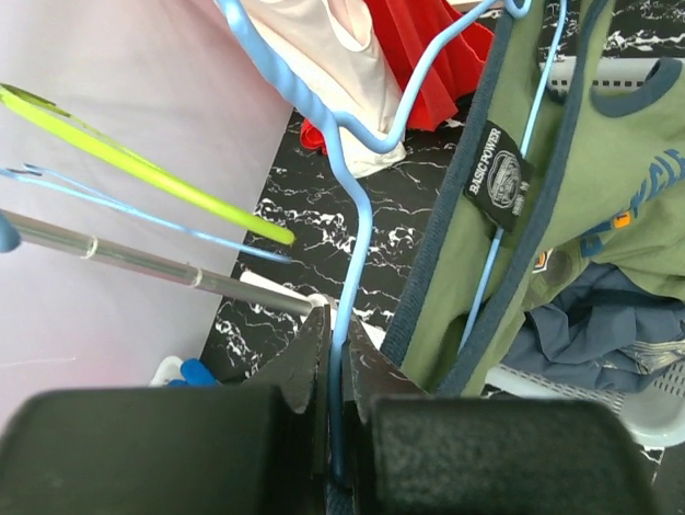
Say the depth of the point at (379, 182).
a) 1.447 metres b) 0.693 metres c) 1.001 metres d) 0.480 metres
b) 0.693 metres
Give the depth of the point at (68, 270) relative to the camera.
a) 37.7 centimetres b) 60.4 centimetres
b) 60.4 centimetres
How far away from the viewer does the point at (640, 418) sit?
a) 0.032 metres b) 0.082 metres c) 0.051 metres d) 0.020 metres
a) 0.032 metres
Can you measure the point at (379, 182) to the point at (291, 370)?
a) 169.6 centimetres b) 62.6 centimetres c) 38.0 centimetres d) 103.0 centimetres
b) 62.6 centimetres
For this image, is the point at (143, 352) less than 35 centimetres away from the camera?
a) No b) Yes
a) No
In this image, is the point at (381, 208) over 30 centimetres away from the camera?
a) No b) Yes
b) Yes
